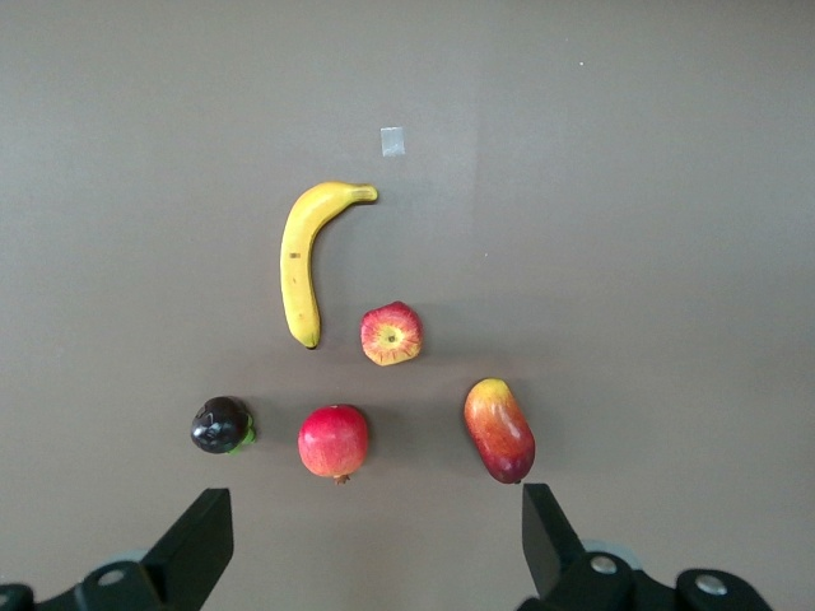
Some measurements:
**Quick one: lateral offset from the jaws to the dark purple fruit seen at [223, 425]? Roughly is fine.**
Probably 20 cm to the left.

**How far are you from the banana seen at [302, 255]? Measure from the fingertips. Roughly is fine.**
Distance is 39 cm.

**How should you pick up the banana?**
Close your fingers gently across the middle of its curved body so you don't squash it.

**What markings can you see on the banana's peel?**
A few small dark marks

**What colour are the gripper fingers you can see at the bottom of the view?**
The gripper fingers are black.

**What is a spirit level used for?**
It is used to check whether a surface is perfectly horizontal or vertical.

